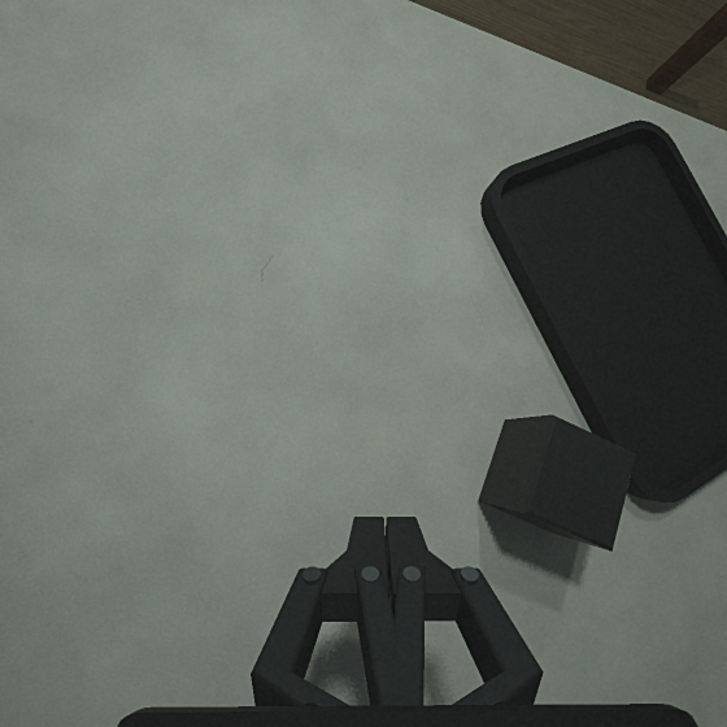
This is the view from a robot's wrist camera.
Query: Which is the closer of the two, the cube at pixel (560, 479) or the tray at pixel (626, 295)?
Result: cube
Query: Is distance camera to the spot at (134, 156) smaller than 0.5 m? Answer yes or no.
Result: yes
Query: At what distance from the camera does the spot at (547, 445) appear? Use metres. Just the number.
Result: 0.18
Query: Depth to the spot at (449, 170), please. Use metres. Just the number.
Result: 0.24
